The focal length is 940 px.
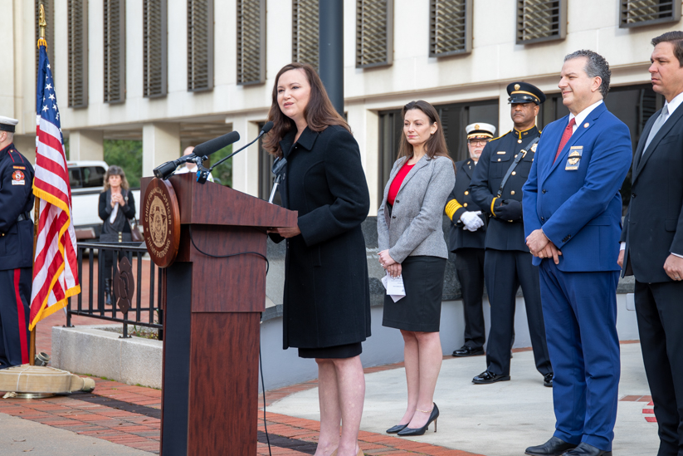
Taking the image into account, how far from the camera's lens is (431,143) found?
574 centimetres

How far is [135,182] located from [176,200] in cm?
4566

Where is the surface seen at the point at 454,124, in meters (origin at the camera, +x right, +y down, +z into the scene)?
(1.92, -1.76, 15.90)

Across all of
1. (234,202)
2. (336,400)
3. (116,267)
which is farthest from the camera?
(116,267)

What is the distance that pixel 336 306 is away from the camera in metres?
4.31

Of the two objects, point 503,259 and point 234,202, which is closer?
point 234,202

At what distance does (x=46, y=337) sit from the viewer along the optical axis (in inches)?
423

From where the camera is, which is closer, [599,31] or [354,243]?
[354,243]

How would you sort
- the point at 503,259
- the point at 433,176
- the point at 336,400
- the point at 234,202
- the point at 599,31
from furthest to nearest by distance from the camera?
the point at 599,31 > the point at 503,259 > the point at 433,176 > the point at 336,400 > the point at 234,202

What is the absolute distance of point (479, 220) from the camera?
27.0 feet

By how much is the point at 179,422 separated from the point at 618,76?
10.6 meters

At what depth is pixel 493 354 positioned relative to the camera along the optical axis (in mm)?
7282

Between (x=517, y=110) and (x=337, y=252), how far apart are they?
3.21 meters

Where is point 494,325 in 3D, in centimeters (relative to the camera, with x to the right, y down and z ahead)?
(117, 75, 722)

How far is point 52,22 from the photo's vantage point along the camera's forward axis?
2624 centimetres

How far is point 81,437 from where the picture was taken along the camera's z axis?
5.59 metres

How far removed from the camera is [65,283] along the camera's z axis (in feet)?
24.7

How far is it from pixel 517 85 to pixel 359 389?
11.1ft

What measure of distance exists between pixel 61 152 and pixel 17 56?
895 inches

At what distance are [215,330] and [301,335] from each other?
0.56 m

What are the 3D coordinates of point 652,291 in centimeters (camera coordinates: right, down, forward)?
(150, 31, 452)

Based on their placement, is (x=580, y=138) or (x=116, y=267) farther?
(x=116, y=267)

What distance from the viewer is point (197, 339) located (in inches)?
152
